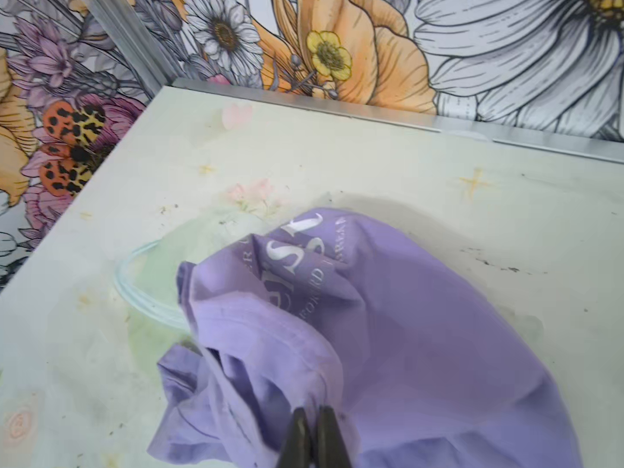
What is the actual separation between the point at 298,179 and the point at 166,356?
8.89 inches

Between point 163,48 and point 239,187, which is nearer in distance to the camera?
point 239,187

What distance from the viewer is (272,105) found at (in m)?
0.429

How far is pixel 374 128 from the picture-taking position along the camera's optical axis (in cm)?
35.9

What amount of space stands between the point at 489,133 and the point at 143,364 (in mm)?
437

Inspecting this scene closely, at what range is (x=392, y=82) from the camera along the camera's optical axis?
0.363m

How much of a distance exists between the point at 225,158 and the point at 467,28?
0.301 metres

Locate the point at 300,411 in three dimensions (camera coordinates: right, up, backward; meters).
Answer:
(-0.003, -0.049, -0.082)

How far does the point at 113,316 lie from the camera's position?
334mm

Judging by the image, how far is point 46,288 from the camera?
0.385m

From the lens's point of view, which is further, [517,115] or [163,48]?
[163,48]

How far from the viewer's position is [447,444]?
0.177 meters

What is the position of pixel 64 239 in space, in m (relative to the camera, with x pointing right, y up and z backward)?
(-0.357, -0.008, -0.420)

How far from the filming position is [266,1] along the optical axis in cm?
36.3

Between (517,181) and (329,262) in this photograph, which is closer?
(329,262)

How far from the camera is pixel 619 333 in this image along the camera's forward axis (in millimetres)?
206

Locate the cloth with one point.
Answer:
[423,334]

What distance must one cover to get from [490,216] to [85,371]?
0.446 metres
